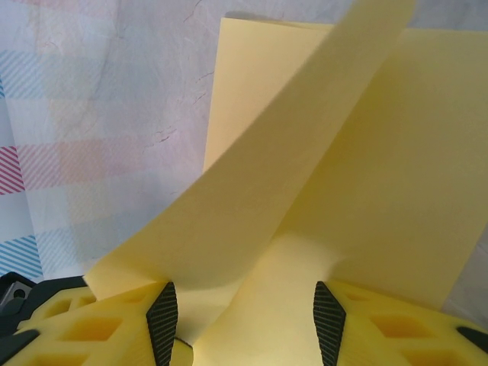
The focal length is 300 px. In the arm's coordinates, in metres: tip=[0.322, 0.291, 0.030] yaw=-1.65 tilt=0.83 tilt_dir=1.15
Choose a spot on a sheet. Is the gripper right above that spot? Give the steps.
Sheet: at (396, 168)
Where the gripper would land: (285, 274)
Offset right in the picture ≈ 0.034 m
Offset up in the picture ≈ 0.042 m
Picture right, in the arm's axes = (cos(yaw), sin(yaw)) = (cos(-1.65), sin(-1.65)) = (-0.079, -0.997)
Picture up, in the arm's axes = (-sin(yaw), cos(yaw)) = (0.997, -0.079)
Move = offset right × picture right + offset up × picture up = 0.034 × (-0.079, -0.997) + 0.042 × (0.997, -0.079) = (0.039, -0.037) m
New position = tip + move = (0.322, 0.291) + (0.039, -0.037) = (0.361, 0.254) m
Length of the move = √(0.039² + (-0.037)²) = 0.054 m
Lined up (within 0.02 m)? 0.054 ≥ 0.02, so no
